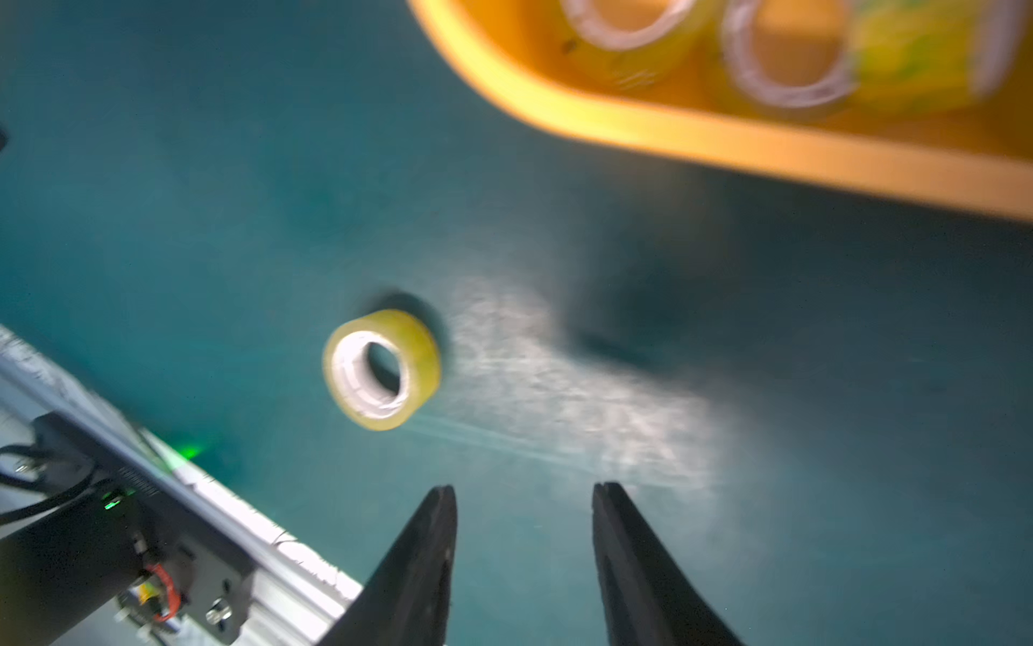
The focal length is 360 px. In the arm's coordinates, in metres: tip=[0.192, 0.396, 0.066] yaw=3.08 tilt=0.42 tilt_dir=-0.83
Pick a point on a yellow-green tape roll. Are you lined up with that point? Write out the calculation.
Yellow-green tape roll: pixel (934, 50)
Where the gripper would land: (556, 424)
Offset right in the picture ~ 0.088 m
Offset up in the picture ~ 0.108 m
Picture right, in the arm's axes = (cos(yaw), sin(yaw)) = (cos(3.08), sin(3.08)) = (-0.998, 0.062)
Picture up, in the arm's axes = (-sin(yaw), cos(yaw)) = (-0.062, -0.998)
Move = offset right * picture right + offset up * picture up = 0.088 * (-0.998, 0.062) + 0.108 * (-0.062, -0.998) = (-0.095, -0.102) m
New position = tip + move = (0.192, 0.396) + (-0.095, -0.102) = (0.097, 0.294) m
Length of the move = sqrt((-0.095)**2 + (-0.102)**2) = 0.139 m
Lined up (within 0.02 m)? 0.139 >= 0.02, so no
